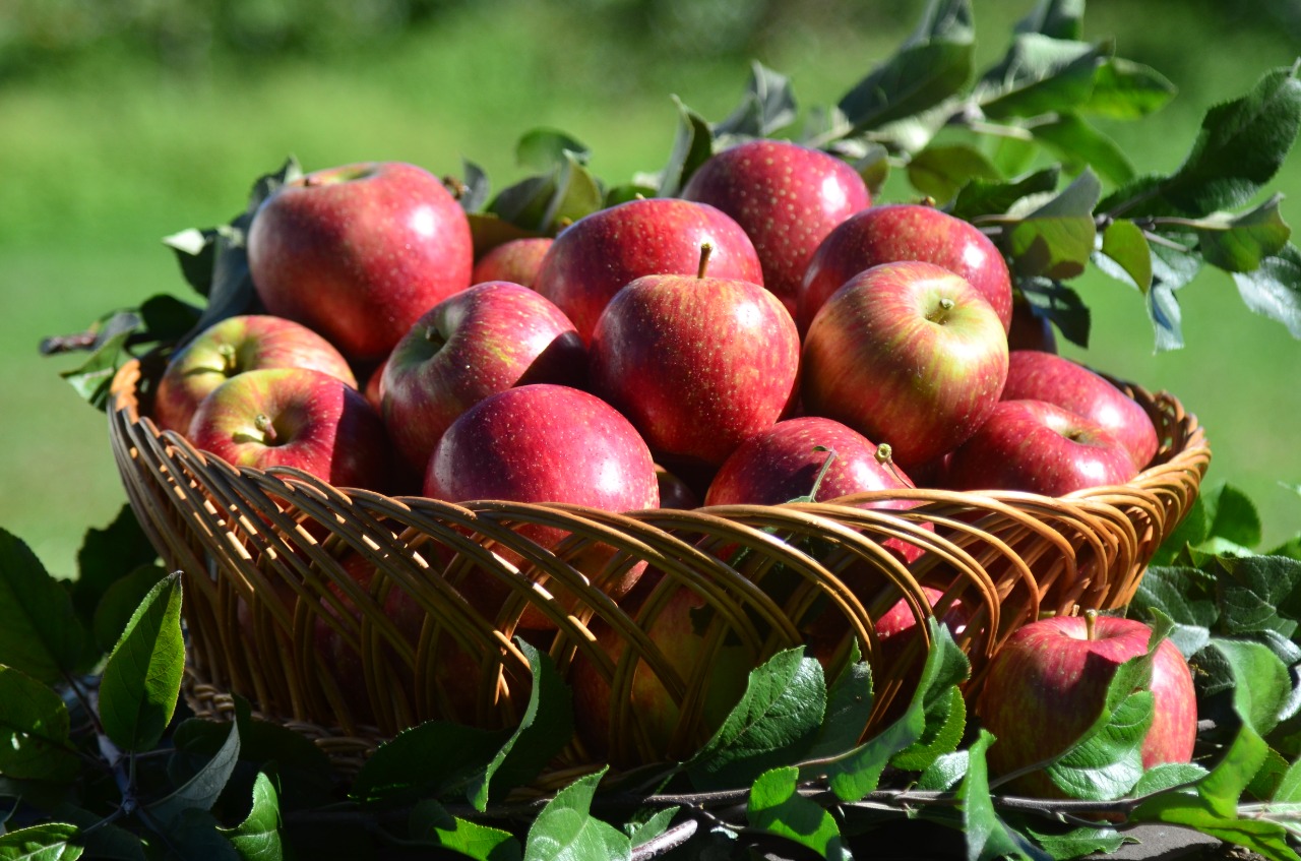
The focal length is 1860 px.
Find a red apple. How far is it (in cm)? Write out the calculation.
Pixel: (637, 252)
Opposite edges: (534, 284), (744, 232)
Apparent span = sqrt((744 - 534)^2 + (284 - 232)^2) = 216 px
True span ≈ 7.7 cm
Distance = focal length * true span / apparent span = 1860 * 7.7 / 216 = 66.3 cm
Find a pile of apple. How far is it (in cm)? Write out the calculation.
Pixel: (645, 352)
Opposite edges: (177, 352), (1145, 414)
Apparent span = sqrt((1145 - 177)^2 + (414 - 352)^2) = 970 px
True span ≈ 32.7 cm
Distance = focal length * true span / apparent span = 1860 * 32.7 / 970 = 62.7 cm
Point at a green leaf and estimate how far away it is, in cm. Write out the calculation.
Pixel: (144, 671)
Opposite edges: (125, 749), (171, 573)
Apparent span = sqrt((171 - 125)^2 + (749 - 573)^2) = 182 px
True span ≈ 5.2 cm
Distance = focal length * true span / apparent span = 1860 * 5.2 / 182 = 53.1 cm
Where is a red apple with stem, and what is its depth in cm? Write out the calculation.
Pixel: (361, 252)
Opposite edges: (249, 268), (470, 237)
Apparent span = sqrt((470 - 249)^2 + (268 - 237)^2) = 223 px
True span ≈ 8.7 cm
Distance = focal length * true span / apparent span = 1860 * 8.7 / 223 = 72.6 cm
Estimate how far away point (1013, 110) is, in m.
0.85
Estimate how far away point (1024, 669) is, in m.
0.54
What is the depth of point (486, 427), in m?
0.57
